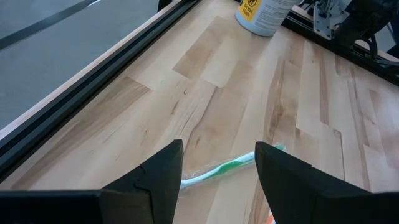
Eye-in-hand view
> Need to align with the green wrapped toothbrush at (232, 167): what's my horizontal and vertical correction?
Approximately 0.028 m to the right and 0.092 m down.
> What is the depth value of the green wrapped toothbrush at (232, 167)?
Depth: 0.250 m.
